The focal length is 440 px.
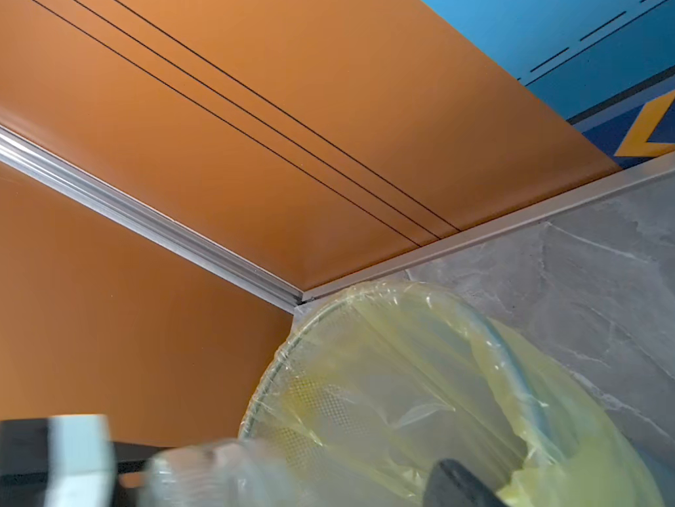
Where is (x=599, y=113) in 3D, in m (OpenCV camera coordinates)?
(0.254, -0.135, 0.543)

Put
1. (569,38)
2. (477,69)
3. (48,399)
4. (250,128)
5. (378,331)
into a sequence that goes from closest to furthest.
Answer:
(378,331)
(569,38)
(477,69)
(250,128)
(48,399)

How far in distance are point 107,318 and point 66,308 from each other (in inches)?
3.03

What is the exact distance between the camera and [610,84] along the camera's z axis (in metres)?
0.514

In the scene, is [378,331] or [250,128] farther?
[250,128]

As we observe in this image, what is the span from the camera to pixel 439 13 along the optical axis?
0.459 metres

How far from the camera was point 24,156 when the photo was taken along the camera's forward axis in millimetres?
695

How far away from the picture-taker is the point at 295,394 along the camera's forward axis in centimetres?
38.9

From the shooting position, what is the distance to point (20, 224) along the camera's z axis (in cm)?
67.7

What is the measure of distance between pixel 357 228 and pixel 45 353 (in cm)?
57.2

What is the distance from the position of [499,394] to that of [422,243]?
0.566 m

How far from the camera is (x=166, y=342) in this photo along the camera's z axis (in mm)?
811

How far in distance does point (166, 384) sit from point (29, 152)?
486 mm

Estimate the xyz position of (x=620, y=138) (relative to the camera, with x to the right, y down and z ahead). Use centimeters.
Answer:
(28.4, -11.6, 56.7)

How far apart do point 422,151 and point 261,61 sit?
234 mm

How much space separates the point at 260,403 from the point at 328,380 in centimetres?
6.2

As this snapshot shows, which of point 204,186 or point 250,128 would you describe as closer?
point 250,128

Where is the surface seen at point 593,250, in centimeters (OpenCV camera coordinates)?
(25.4, -0.5, 56.2)

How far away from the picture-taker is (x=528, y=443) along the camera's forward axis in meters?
0.213

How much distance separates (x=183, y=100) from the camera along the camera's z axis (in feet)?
1.900

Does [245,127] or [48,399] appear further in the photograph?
[48,399]

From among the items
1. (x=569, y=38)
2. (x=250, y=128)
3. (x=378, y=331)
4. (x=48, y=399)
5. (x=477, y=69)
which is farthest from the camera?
(x=48, y=399)

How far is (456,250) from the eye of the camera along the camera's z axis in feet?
2.324
